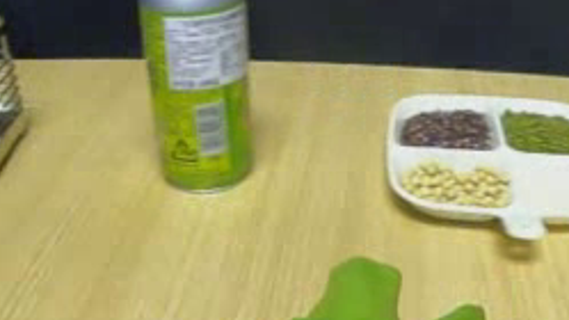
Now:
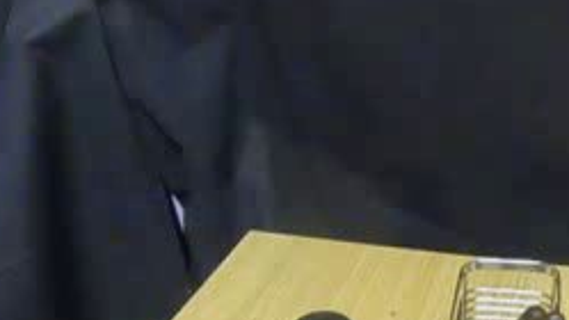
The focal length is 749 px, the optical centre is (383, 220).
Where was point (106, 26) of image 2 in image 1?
out of view
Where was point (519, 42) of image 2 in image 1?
out of view
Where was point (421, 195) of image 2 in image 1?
out of view
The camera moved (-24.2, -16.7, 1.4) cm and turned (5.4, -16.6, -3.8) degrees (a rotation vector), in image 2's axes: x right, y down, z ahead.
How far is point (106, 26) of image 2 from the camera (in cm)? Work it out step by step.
Same point in image 1: out of view, so can't triangulate
Estimated depth: about 82.2 cm
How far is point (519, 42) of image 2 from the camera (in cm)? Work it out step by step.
Same point in image 1: out of view, so can't triangulate
Estimated depth: about 72.5 cm
